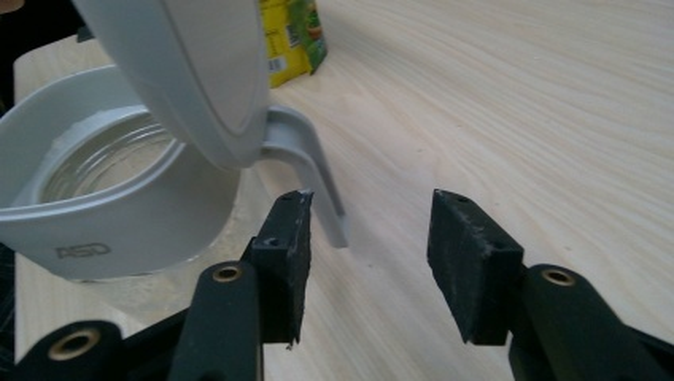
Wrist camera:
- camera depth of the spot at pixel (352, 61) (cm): 30.9
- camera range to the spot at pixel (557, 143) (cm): 21.4
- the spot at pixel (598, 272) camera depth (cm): 16.1
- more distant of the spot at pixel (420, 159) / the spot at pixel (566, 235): spot at pixel (420, 159)
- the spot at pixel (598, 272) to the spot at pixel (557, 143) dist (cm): 8.7
